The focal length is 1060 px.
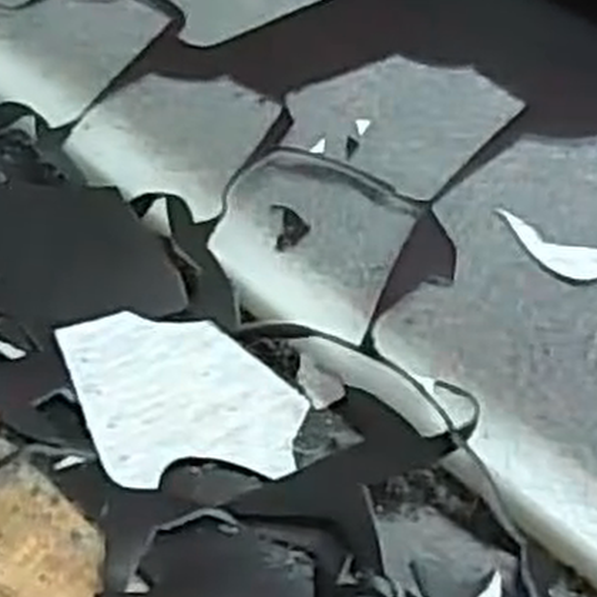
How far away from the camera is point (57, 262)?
1.977 ft

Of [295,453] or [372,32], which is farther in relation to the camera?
[372,32]

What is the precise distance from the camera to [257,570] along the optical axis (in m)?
0.512

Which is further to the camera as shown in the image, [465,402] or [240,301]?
[240,301]

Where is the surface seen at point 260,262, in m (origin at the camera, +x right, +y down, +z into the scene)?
(-0.021, -0.019, 0.569)

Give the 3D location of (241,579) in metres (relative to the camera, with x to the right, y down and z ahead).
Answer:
(-0.027, 0.132, 0.506)

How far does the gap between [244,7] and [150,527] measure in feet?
1.107

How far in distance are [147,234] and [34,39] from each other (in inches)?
6.24

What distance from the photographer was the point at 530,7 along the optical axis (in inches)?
26.06

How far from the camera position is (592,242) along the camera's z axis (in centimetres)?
56.6

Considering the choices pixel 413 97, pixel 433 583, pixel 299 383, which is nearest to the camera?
pixel 433 583

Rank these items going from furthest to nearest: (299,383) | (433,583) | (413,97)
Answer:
(413,97) > (299,383) > (433,583)

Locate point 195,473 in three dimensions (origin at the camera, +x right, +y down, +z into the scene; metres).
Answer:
(-0.051, 0.087, 0.533)

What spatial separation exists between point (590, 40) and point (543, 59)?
0.033 metres

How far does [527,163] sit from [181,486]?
0.261 meters

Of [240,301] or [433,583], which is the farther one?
[240,301]

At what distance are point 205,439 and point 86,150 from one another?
0.191 m

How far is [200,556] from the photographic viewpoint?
1.673 ft

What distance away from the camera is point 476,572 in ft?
1.689

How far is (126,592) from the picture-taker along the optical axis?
1.606 ft

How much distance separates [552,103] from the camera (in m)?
0.617

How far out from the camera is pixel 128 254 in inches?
23.75
